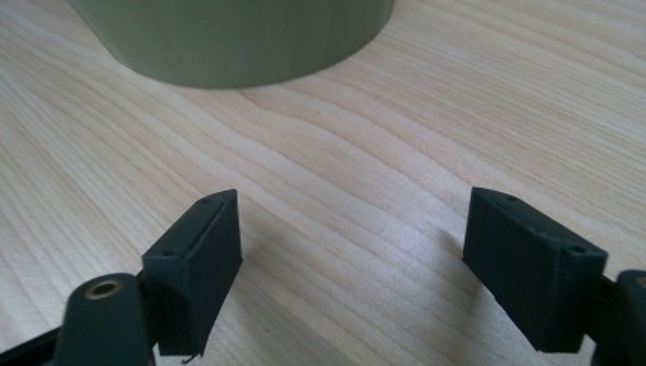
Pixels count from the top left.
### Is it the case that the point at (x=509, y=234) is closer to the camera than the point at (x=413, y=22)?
yes

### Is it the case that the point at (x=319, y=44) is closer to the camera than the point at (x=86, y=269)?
no

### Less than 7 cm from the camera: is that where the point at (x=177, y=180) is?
no

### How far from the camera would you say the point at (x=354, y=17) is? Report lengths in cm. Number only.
13.4

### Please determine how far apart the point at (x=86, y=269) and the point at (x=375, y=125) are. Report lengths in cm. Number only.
11.2

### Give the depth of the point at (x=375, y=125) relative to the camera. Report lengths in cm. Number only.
13.2

